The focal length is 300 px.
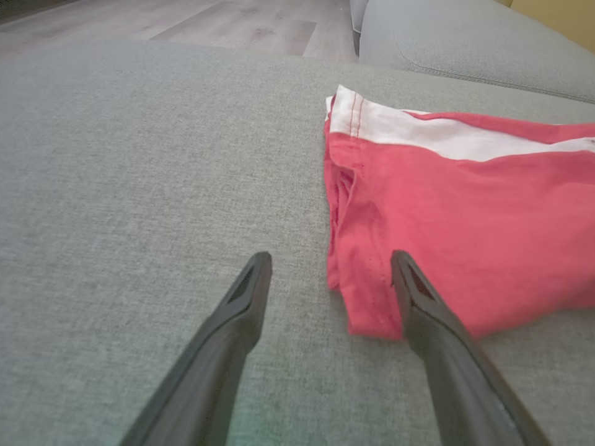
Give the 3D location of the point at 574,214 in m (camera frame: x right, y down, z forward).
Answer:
(0.127, -0.004, 0.123)

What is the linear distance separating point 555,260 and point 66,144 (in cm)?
25.7

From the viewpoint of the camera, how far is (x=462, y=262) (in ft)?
0.40

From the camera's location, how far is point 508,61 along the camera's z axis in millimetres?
496

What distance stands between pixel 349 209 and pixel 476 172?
0.09 meters

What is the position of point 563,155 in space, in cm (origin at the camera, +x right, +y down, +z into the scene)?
(15.6, -4.1, 16.1)

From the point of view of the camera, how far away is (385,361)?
0.344 ft

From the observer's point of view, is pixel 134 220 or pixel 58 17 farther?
pixel 58 17

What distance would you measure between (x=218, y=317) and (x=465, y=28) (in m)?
0.77

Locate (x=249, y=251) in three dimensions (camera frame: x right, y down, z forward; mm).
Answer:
(-21, 13, 135)

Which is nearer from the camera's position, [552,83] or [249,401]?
[249,401]

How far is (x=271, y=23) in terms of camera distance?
1.91 metres

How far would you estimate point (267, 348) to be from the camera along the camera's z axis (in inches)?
4.27

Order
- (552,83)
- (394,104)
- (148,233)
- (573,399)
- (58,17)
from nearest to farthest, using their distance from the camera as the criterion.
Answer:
(573,399)
(148,233)
(394,104)
(552,83)
(58,17)

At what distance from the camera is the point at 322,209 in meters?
0.15

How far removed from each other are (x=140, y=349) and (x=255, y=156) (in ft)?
0.37

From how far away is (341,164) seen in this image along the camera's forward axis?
160 millimetres

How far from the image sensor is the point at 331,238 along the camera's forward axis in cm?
13.7

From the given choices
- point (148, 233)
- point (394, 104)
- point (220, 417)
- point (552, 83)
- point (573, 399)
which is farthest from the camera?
point (552, 83)

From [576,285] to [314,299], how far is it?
10.2cm

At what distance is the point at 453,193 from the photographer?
150mm

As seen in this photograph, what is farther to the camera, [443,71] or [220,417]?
[443,71]

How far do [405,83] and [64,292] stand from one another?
294mm
